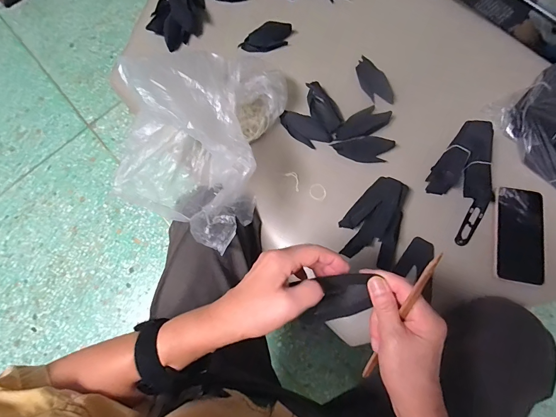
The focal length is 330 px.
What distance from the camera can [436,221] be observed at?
556 millimetres

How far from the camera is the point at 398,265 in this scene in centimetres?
53.0

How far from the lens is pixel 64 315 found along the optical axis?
90.8 cm

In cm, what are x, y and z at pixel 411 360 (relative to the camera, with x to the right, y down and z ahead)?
(11.5, 13.2, 28.3)

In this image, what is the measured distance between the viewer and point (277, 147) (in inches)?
23.85

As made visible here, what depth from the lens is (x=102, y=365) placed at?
289 millimetres

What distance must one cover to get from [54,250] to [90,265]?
5.03 inches

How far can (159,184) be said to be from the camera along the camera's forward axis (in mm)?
536

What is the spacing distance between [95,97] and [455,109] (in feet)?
3.65

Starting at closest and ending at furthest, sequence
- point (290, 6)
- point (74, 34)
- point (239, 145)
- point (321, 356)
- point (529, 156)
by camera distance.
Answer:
point (239, 145), point (529, 156), point (290, 6), point (321, 356), point (74, 34)

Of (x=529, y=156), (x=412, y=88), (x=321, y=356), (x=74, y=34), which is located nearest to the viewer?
(x=529, y=156)

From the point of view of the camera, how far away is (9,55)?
119.5 centimetres

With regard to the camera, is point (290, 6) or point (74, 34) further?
point (74, 34)

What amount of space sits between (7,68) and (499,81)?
1519 millimetres

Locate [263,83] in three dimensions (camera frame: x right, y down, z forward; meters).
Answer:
(-0.025, -0.211, 0.554)

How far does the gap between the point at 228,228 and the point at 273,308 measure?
19.1cm

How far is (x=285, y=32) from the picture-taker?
66.3 cm

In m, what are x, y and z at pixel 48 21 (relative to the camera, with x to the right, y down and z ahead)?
(-0.865, -0.705, 1.234)

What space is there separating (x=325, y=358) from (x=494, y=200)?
55.7 cm

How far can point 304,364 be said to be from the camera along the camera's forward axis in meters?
0.85

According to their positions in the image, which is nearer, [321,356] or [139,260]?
[321,356]

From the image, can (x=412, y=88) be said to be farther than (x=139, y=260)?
No

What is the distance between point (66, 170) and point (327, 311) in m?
1.02
